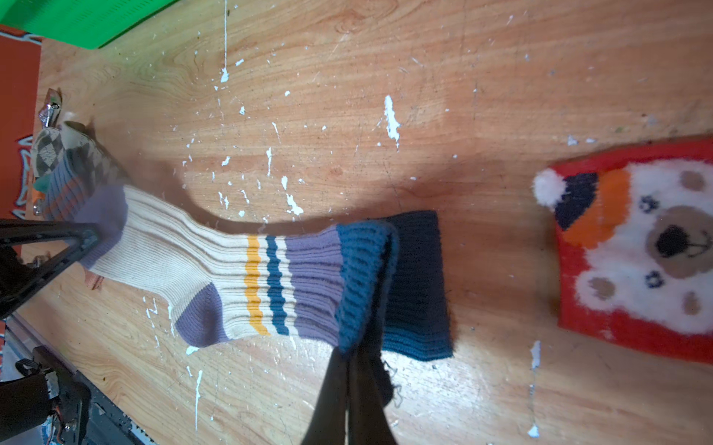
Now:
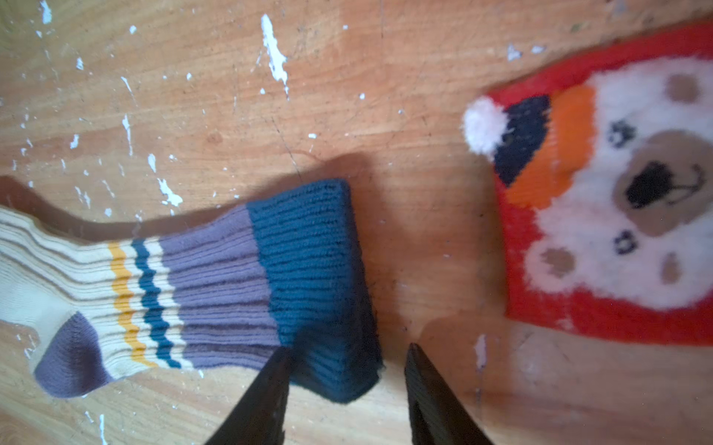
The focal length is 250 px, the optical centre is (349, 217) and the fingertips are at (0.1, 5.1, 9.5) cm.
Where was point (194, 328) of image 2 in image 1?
[303, 306]
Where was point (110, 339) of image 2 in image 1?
[234, 306]
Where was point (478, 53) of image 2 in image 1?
[545, 138]
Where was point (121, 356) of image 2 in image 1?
[240, 320]
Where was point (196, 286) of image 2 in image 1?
[306, 276]
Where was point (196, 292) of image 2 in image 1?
[306, 281]
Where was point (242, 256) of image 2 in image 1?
[334, 264]
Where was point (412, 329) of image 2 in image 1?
[479, 329]
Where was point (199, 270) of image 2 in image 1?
[308, 265]
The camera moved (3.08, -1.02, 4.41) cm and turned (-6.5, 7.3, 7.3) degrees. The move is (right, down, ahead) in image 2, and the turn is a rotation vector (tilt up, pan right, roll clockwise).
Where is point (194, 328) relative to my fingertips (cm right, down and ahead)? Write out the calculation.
Match in image 1: (303, 306)
Lens distortion: small
With the camera's turn undone = (303, 306) rotated by (6.5, -7.3, -7.3) degrees = (281, 284)
Parallax in x = 281 - 194 = 87 px
Pixels from centre = 281 - 349 = -68 px
Depth = (focal length × move right - pixels from centre × move ahead) / parallax = (250 × 3.08 - (-68) × 4.41) / 87 = (770 - (-299.88)) / 87 = 1069.88 / 87 = 12.3 cm
Right of the camera ≈ -7.6 cm
Down from the camera ≈ 5.1 cm
From the fingertips = (right, down, depth) - fingertips = (-7.6, 5.1, 12.3) - (0.1, 5.1, 9.5) = (-7.7, 0.0, 2.8) cm
Between the fingers? no
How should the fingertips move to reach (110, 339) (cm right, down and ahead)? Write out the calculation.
Match in image 1: (234, 306)
Lens distortion: small
With the camera's turn undone = (234, 306) rotated by (6.5, -7.3, -7.3) degrees = (209, 296)
Parallax in x = 209 - 110 = 99 px
Pixels from centre = 209 - 349 = -140 px
Depth = (focal length × move right - pixels from centre × move ahead) / parallax = (250 × 3.08 - (-140) × 4.41) / 99 = (770 - (-617.4)) / 99 = 1387.4 / 99 = 14.0 cm
Right of the camera ≈ -13.4 cm
Down from the camera ≈ 6.4 cm
From the fingertips = (right, down, depth) - fingertips = (-13.4, 6.4, 14.0) - (0.1, 5.1, 9.5) = (-13.5, 1.3, 4.5) cm
Between the fingers? no
